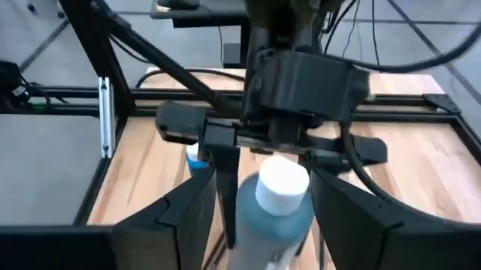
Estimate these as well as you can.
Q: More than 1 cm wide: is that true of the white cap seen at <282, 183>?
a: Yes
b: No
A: a
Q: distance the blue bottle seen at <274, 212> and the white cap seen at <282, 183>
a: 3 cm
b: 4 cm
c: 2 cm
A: c
